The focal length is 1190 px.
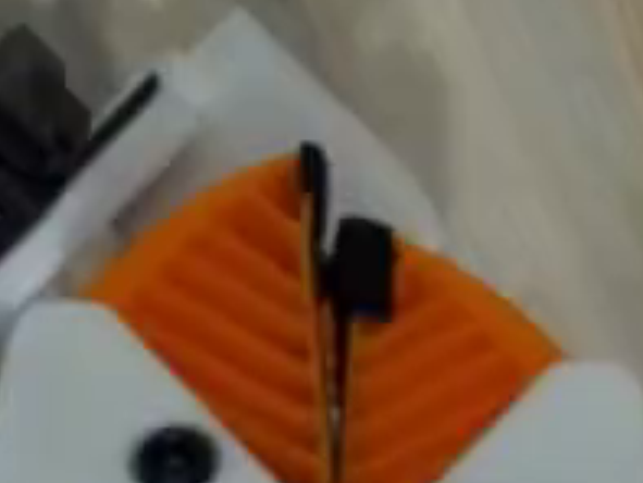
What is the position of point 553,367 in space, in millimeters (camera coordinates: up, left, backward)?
(-17, -32, -168)

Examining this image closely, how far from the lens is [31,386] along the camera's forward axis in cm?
15.0

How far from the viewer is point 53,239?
0.19 meters

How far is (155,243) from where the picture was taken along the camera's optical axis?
6.88 inches

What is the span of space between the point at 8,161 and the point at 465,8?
0.23 metres

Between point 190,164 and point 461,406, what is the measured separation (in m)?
0.06

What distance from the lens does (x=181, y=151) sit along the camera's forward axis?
0.638ft

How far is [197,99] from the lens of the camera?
0.19 meters

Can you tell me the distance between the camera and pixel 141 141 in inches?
7.43

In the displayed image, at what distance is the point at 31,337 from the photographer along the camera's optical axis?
157 millimetres

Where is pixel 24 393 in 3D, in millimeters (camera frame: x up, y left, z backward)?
(-19, 37, -150)

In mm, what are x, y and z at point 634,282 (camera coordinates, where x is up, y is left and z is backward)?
(-14, -110, -424)

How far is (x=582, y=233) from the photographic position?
416mm

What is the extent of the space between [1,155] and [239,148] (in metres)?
0.04

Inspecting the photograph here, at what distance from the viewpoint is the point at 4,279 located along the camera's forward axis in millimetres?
192

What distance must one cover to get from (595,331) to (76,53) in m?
0.20
